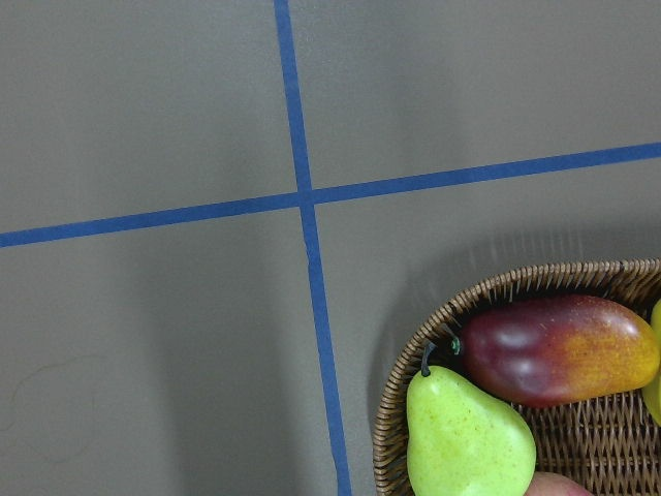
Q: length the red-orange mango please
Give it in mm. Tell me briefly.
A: Maybe 110mm.
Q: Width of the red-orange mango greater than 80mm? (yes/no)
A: no
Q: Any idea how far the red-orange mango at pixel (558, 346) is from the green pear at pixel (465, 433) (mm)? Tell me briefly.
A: Best guess: 71mm.
